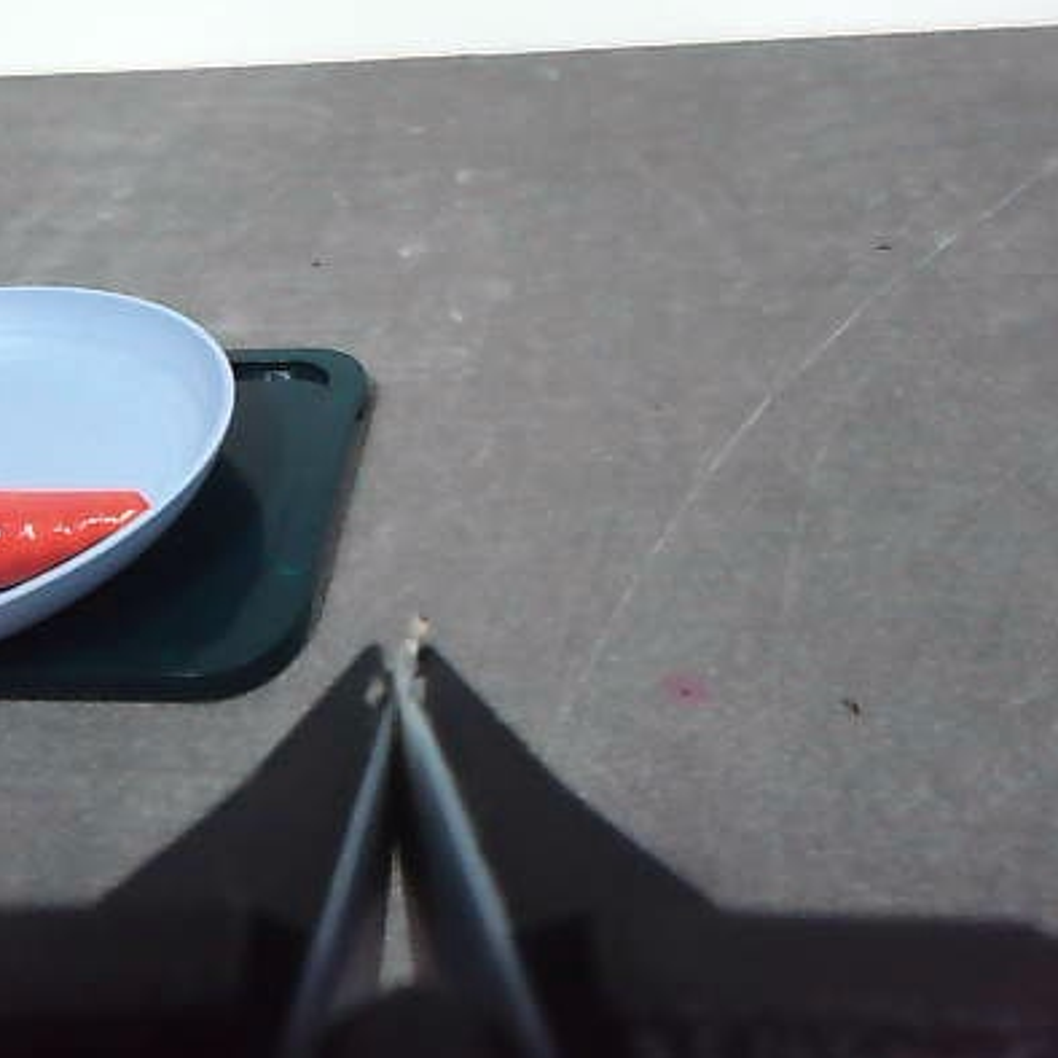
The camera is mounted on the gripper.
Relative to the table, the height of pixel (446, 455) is 0.0 centimetres.
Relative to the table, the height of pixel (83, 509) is 3.0 centimetres.
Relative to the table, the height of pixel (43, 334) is 2.5 centimetres.
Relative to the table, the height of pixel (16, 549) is 2.7 centimetres.
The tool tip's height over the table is 12.1 centimetres.
